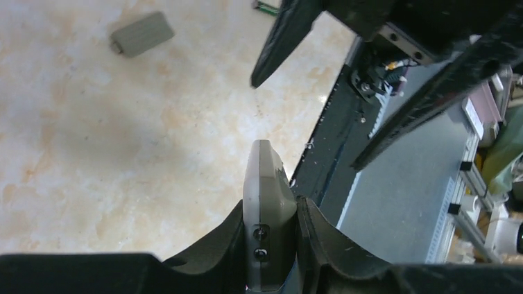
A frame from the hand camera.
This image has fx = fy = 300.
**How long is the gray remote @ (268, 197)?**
70 mm

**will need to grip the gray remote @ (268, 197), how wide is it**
20 mm

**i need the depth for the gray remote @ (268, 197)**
112 mm

